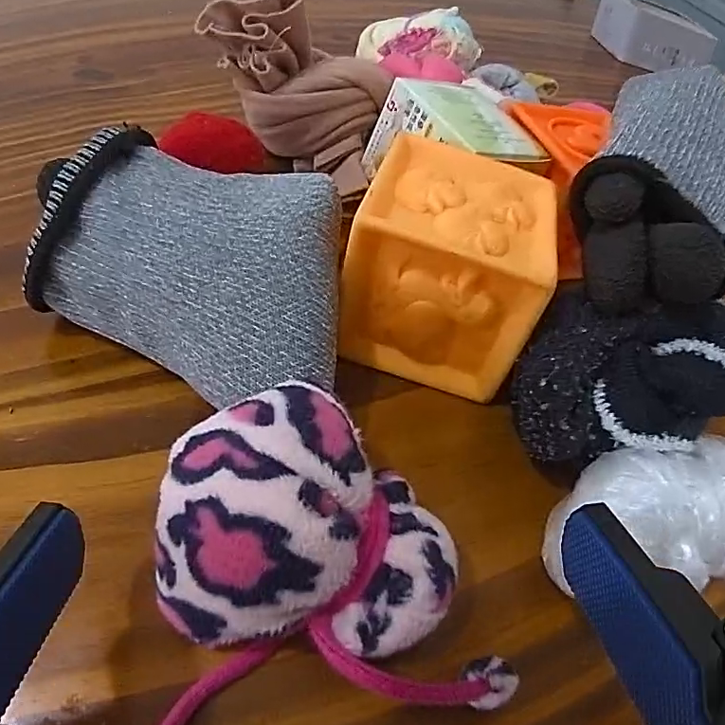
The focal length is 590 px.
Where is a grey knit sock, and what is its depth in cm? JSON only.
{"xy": [200, 271], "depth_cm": 14.7}
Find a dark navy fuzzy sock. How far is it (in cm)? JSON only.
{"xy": [645, 385], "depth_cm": 13.1}
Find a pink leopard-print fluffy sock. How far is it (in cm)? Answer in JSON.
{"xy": [285, 527], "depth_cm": 10.0}
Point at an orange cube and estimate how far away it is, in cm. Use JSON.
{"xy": [456, 262], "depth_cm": 14.4}
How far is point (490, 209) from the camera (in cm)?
15.6
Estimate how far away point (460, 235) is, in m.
0.146
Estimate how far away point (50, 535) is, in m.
0.095
